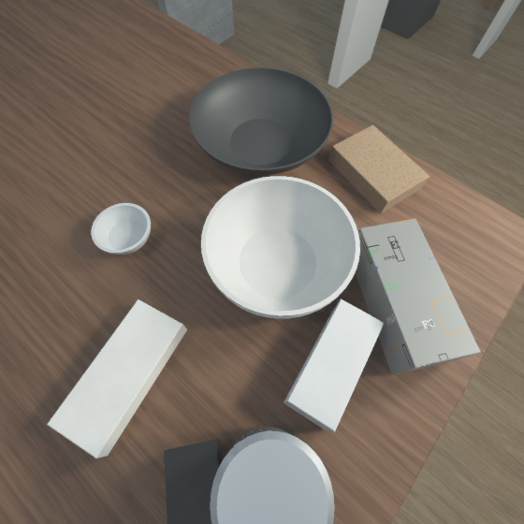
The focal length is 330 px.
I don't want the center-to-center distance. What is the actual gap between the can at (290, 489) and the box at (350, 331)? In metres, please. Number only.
0.02
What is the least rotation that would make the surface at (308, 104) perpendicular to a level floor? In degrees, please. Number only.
43
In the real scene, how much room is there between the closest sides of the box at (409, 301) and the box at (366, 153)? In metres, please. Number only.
0.04
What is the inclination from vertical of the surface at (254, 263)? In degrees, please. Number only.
90
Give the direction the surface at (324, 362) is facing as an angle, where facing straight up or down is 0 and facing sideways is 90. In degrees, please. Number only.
0
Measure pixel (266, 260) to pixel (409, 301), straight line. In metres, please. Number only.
0.15
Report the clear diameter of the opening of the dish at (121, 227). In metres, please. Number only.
0.06
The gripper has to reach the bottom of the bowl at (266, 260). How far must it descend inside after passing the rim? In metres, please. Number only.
0.05
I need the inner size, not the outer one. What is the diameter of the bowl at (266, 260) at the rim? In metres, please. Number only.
0.14
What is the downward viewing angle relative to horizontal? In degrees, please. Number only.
65
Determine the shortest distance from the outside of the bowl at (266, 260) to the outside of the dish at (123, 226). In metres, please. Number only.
0.07
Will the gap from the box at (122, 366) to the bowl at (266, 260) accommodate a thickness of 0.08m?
No
